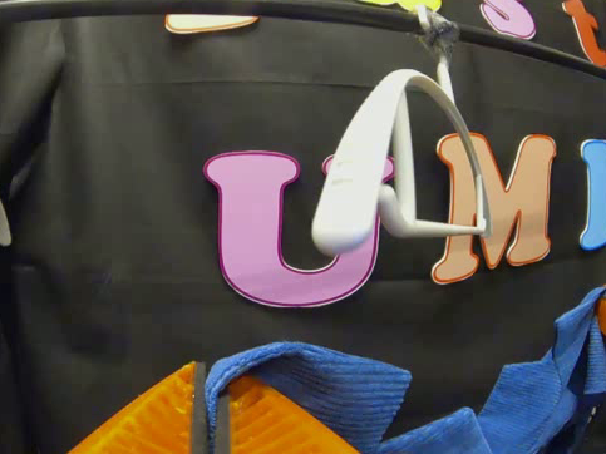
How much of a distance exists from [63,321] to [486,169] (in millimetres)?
783

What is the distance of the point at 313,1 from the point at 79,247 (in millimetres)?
529

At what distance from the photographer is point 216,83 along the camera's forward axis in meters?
0.611

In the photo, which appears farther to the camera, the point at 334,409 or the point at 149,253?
the point at 149,253

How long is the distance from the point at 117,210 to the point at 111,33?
36.5 centimetres

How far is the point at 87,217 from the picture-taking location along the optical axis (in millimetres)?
561

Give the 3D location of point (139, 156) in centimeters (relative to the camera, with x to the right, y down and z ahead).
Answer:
(-25.6, -12.6, 58.6)

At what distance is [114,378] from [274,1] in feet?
2.066

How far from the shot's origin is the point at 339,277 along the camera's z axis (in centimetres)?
64.7

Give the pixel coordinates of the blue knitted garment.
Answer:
(463, 443)

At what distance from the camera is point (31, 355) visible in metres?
0.518

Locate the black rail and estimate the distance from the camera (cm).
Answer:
(225,5), 21.2 cm

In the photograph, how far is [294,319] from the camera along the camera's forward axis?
633mm

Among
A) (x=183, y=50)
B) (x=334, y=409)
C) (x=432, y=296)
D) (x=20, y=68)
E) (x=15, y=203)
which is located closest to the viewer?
(x=334, y=409)

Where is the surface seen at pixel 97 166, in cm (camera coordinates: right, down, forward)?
(-32.3, -10.6, 56.6)

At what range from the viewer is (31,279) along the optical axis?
1.714ft

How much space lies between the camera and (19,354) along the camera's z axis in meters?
0.509

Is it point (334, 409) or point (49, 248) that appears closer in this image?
point (334, 409)

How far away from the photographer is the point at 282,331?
0.629 metres
